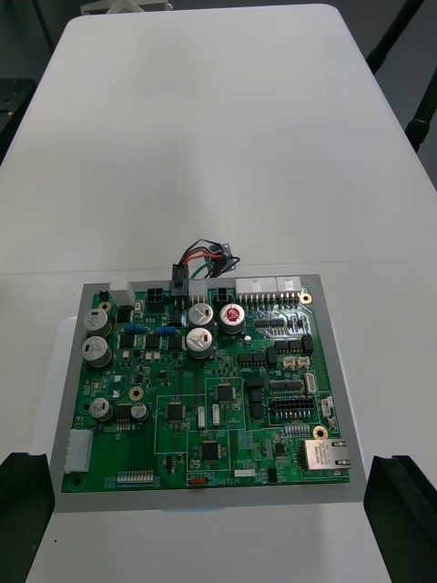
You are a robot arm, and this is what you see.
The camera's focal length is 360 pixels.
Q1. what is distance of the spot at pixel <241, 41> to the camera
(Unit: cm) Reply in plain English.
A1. I'd estimate 86.9 cm.

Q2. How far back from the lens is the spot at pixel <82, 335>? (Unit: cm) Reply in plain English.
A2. Close to 26.4 cm.

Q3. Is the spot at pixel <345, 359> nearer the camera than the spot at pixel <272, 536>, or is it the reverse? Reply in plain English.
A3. The spot at pixel <272, 536> is the nearer one.

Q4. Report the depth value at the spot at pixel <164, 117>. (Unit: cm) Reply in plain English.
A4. It's roughly 68.6 cm from the lens.

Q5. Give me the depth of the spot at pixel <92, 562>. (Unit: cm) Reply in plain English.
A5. It's roughly 30.5 cm from the lens.

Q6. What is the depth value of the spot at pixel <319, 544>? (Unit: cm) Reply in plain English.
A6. It's about 30.7 cm away.

